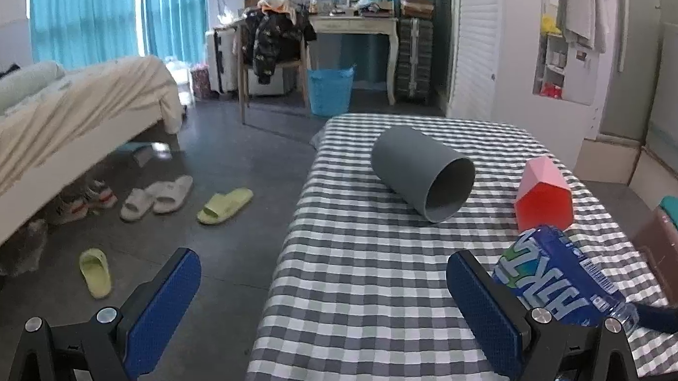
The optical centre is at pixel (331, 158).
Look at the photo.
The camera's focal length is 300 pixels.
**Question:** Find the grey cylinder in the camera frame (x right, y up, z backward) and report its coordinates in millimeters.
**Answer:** (95, -7, -253)

